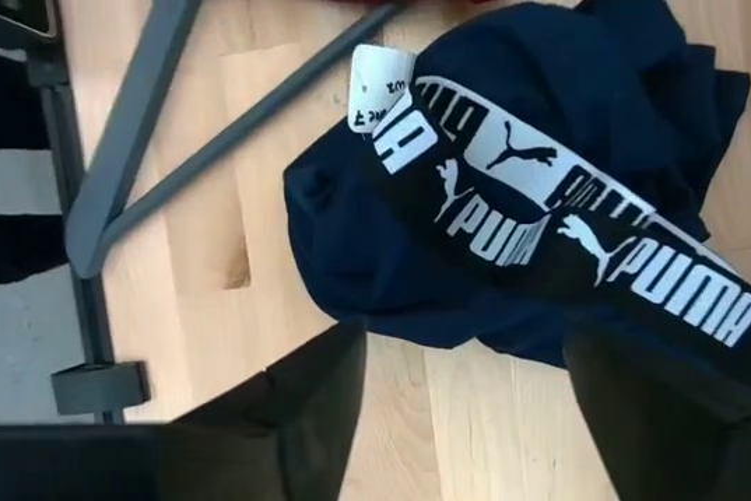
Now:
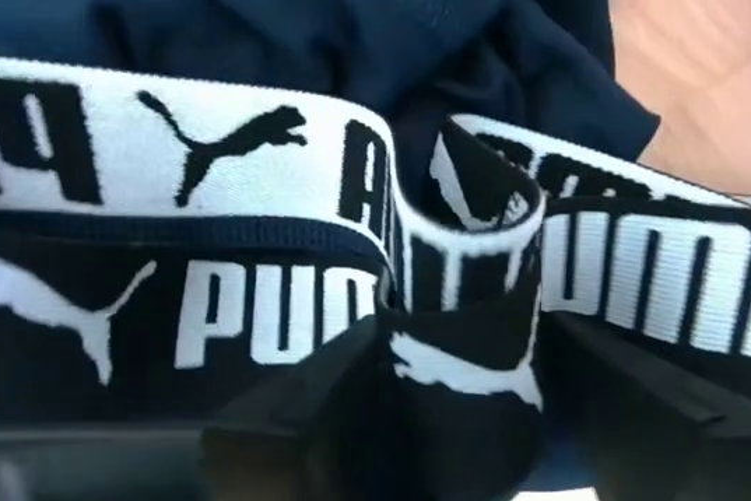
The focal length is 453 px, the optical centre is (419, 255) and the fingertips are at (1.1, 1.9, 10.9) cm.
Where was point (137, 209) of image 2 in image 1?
[473, 163]
